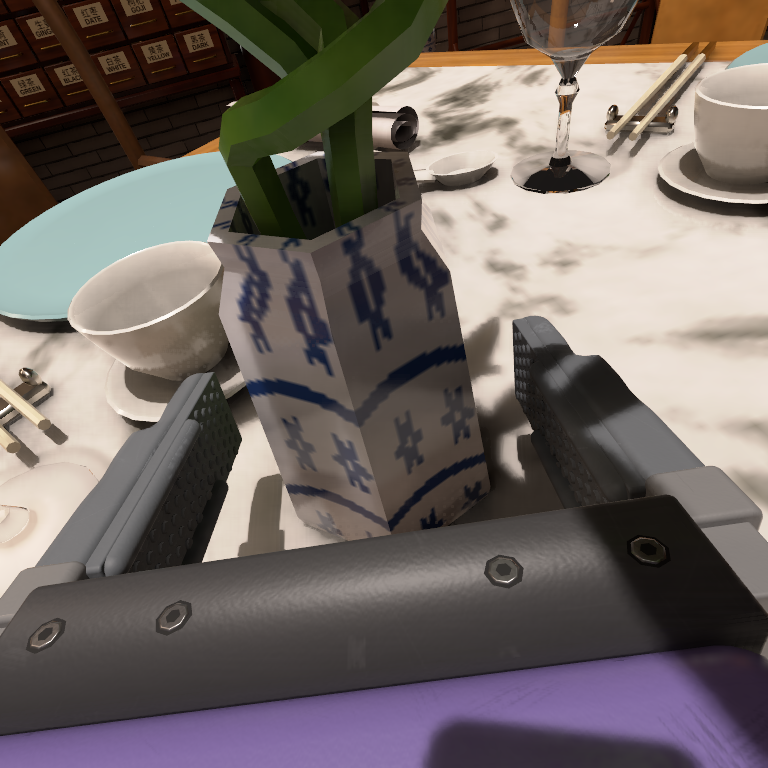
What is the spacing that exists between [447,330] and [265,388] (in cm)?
5.0

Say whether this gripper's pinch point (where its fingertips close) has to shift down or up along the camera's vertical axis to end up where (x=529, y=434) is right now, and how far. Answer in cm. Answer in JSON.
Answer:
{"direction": "down", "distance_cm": 2.1}

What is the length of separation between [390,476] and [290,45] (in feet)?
0.342

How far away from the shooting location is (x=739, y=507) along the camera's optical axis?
70 millimetres

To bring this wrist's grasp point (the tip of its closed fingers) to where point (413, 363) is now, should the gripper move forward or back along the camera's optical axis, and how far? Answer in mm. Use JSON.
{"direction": "back", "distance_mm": 38}

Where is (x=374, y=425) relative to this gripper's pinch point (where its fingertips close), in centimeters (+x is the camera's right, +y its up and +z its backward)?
(0.3, -1.1, 3.5)

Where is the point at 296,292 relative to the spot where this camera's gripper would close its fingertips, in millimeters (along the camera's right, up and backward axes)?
(-13, 19, 55)

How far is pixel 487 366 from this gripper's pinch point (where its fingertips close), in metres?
0.083

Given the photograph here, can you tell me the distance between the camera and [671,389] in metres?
0.190

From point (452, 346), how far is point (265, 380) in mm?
49

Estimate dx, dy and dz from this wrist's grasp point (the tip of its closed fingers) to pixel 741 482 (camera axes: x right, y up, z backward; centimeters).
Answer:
(12.7, -3.4, -0.6)

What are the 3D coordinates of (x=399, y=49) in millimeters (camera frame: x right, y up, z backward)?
(2, 52, -73)

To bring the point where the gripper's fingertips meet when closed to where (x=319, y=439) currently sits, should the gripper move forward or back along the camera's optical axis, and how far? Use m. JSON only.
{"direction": "back", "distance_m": 0.026}

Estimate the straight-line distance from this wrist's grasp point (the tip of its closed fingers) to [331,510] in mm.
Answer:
44

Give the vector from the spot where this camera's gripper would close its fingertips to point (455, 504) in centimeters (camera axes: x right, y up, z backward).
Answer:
(2.9, -4.1, -0.6)

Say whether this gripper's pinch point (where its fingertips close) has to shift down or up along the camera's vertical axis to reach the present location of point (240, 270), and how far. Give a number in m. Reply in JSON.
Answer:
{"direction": "up", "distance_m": 0.025}

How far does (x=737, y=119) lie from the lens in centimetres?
24.5

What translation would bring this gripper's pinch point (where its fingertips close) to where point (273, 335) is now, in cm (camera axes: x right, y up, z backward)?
(-2.0, 1.1, 4.7)

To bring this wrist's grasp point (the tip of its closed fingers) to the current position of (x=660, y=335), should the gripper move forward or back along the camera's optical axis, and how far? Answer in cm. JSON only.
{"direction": "forward", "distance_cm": 5.8}

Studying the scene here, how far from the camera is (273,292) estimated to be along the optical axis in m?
0.101
